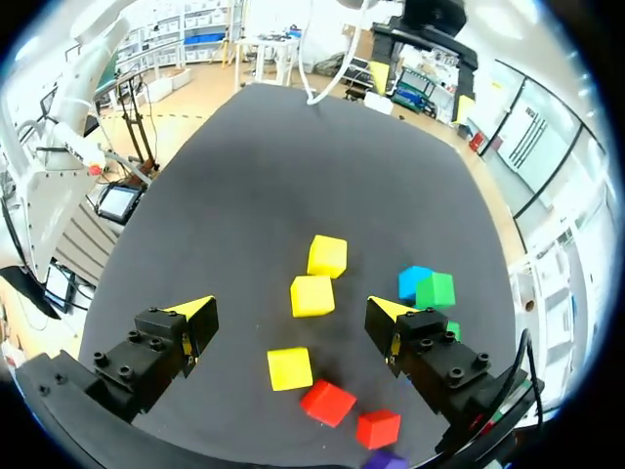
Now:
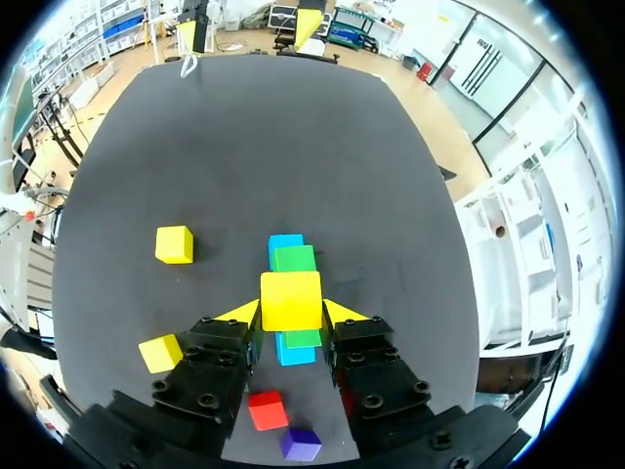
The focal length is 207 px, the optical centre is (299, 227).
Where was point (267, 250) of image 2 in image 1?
[399, 280]
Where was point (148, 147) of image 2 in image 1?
[280, 155]
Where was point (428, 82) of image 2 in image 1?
[478, 153]
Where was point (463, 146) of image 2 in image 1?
[505, 220]
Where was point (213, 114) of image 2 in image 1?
[342, 149]
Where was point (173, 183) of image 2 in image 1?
[314, 198]
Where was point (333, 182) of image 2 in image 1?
[439, 235]
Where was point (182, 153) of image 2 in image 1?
[320, 174]
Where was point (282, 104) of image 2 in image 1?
[396, 158]
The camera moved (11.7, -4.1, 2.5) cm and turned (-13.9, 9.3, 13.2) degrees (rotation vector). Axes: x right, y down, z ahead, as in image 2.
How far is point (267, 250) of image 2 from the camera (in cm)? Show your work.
Same point in image 1: (399, 280)
Lens distortion: too large to triangulate
Estimated depth ~ 21.1 cm
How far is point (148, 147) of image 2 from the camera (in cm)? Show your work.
Same point in image 1: (280, 155)
Lens distortion: too large to triangulate
Estimated depth ~ 22.6 cm
